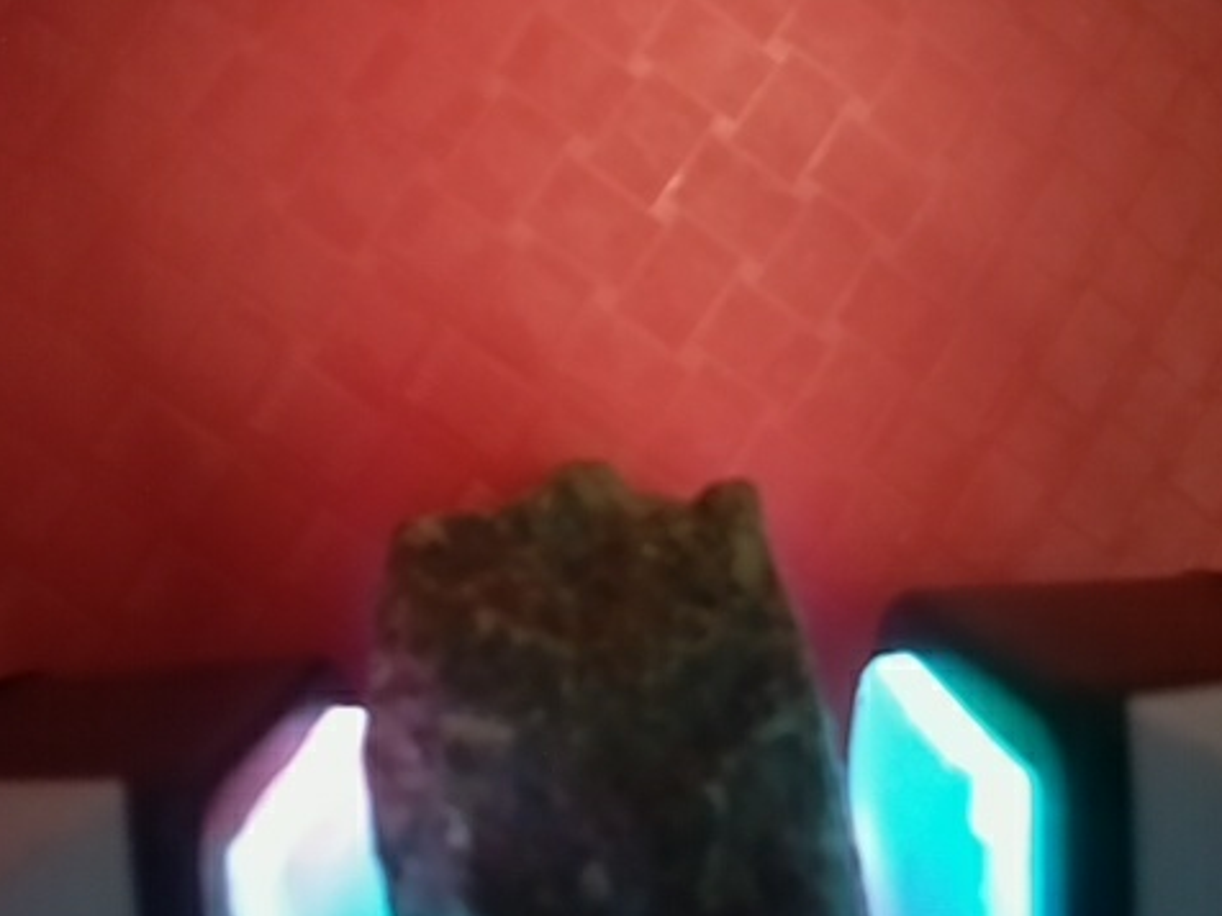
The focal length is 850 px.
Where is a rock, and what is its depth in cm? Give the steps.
Position in the image: (604, 773)
Edges: (368, 776), (819, 703)
Size in the image = √((819 - 368)² + (776 - 703)²) = 457 px
Actual size ≈ 2.5 cm
Depth = focal length · actual size / size in the image = 850 · 2.5 / 457 = 4.6 cm
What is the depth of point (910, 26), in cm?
7.4
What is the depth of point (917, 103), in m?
0.074
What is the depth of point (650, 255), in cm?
7.0
